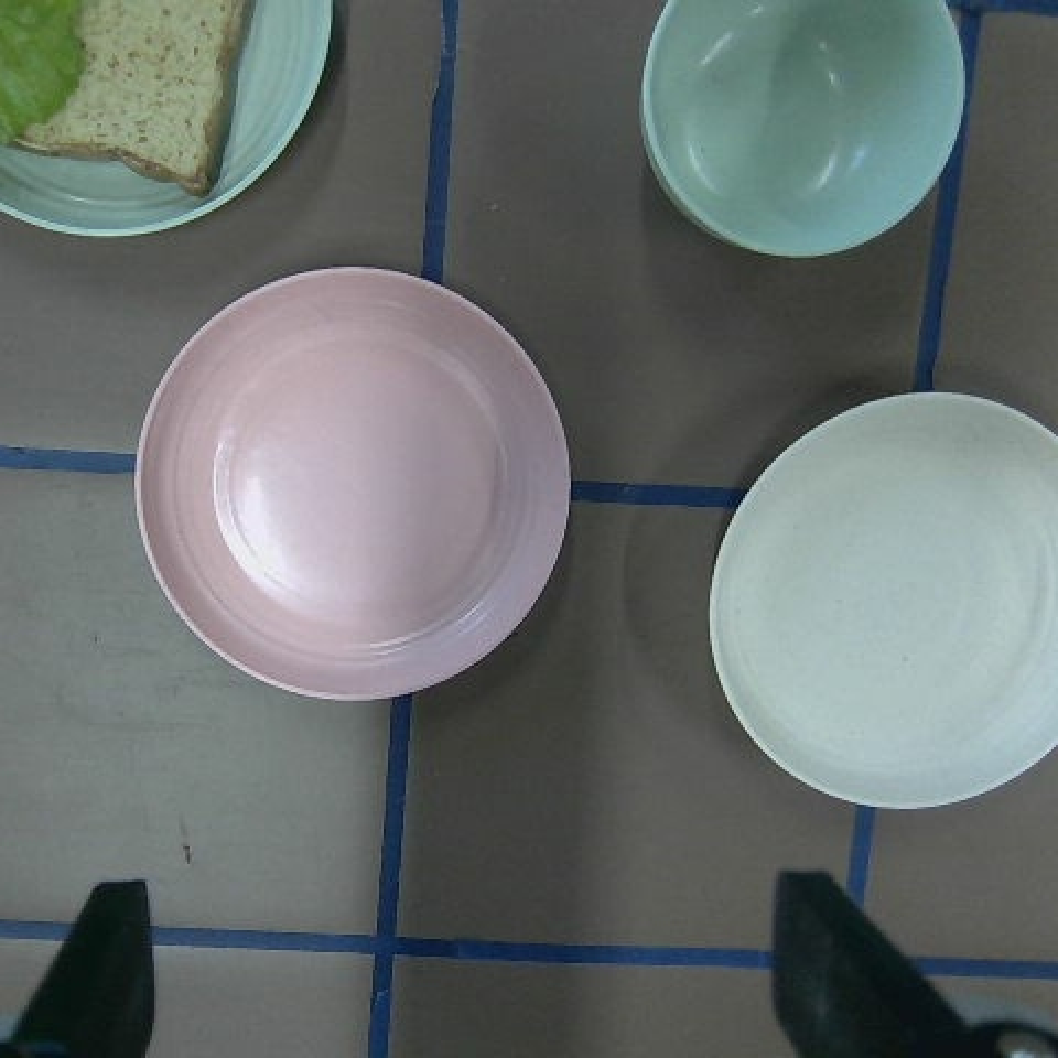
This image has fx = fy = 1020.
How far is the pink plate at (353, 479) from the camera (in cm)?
47.2
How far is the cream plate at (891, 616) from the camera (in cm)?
49.2
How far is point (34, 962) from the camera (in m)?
0.518
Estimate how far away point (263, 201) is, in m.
0.477
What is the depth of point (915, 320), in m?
0.491
